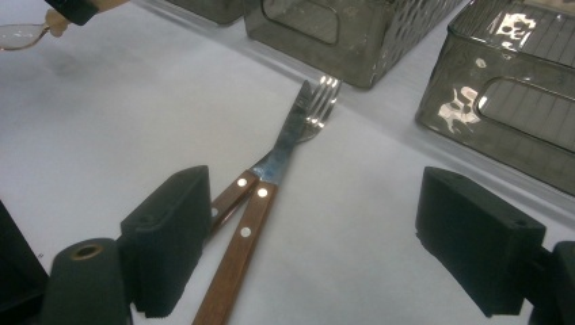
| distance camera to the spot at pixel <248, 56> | 29.3 centimetres. |
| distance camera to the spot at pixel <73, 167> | 21.5 centimetres. |
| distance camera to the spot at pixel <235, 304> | 15.6 centimetres. |
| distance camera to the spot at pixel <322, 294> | 15.8 centimetres. |
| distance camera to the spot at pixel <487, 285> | 7.3 centimetres. |
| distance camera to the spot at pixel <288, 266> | 16.8 centimetres. |
